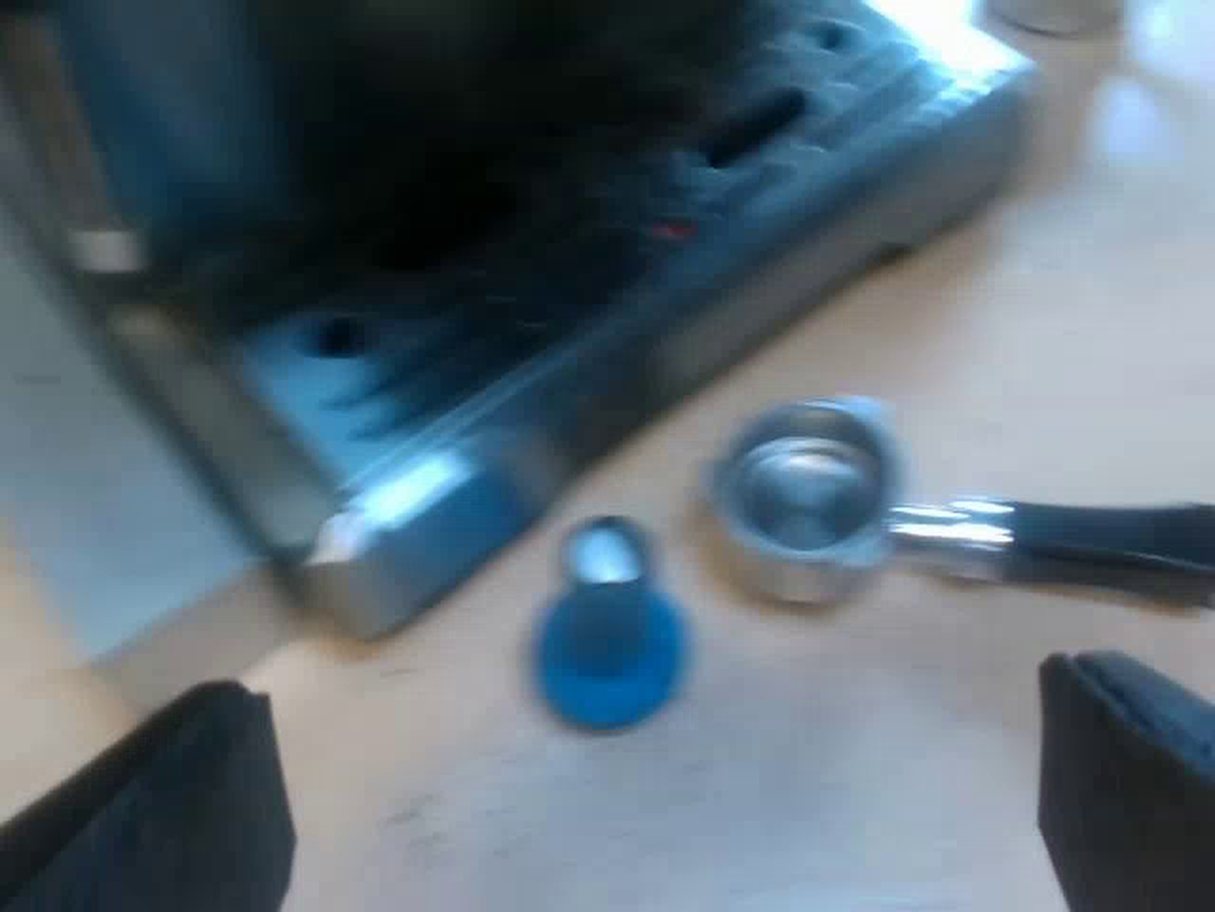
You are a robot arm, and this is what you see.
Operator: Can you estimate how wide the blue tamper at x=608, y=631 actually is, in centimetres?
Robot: I'd put it at 4.5 cm.
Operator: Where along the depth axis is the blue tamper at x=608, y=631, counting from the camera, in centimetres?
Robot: Roughly 31.5 cm from the viewpoint.
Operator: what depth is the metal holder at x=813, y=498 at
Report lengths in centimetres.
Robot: Estimated at 38.1 cm.
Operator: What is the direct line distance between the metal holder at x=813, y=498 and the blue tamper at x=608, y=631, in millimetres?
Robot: ~100 mm
